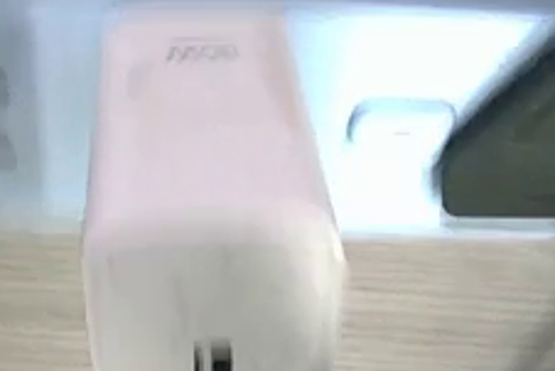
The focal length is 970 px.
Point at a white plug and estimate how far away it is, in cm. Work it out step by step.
Position in the image: (212, 244)
Endpoints: (84, 256), (342, 256)
Size in the image = 342 - 84 = 258 px
Physical size ≈ 3.0 cm
Distance = focal length * physical size / size in the image = 970 * 3.0 / 258 = 11.3 cm
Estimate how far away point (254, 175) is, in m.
0.116
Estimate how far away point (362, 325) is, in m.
0.231
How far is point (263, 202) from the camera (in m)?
0.112
